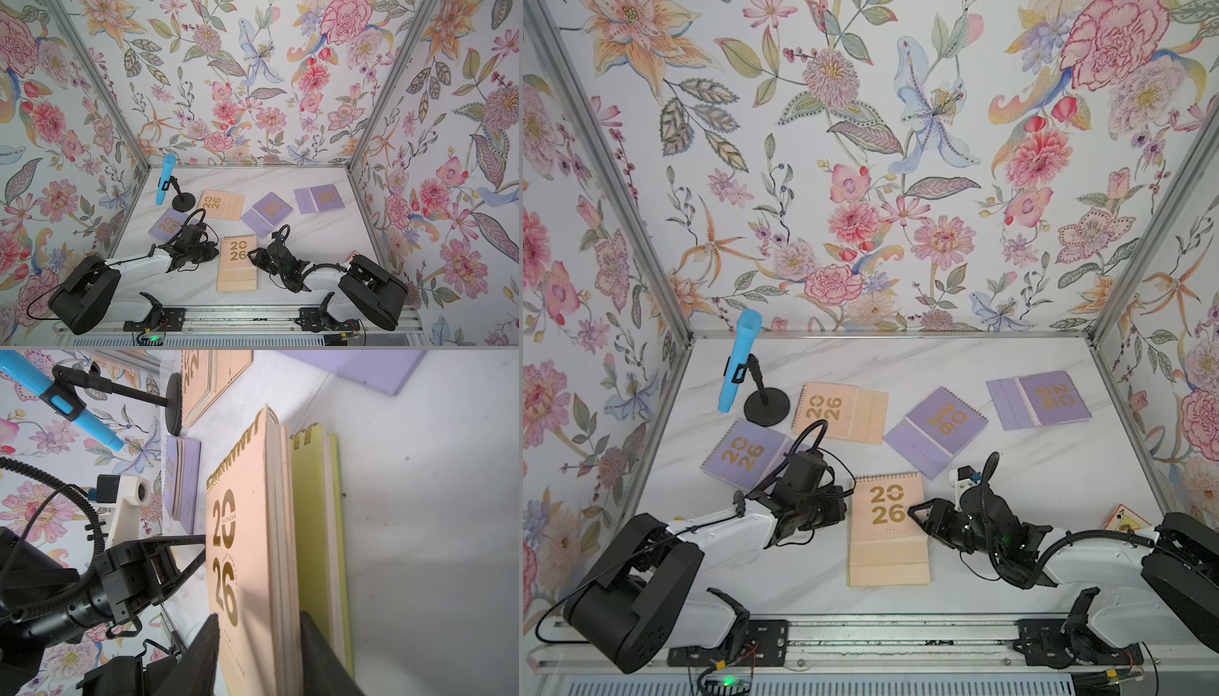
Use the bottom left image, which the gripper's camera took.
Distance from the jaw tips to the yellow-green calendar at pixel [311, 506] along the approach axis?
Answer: approximately 3.5 centimetres
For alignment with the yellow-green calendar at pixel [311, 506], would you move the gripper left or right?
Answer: right
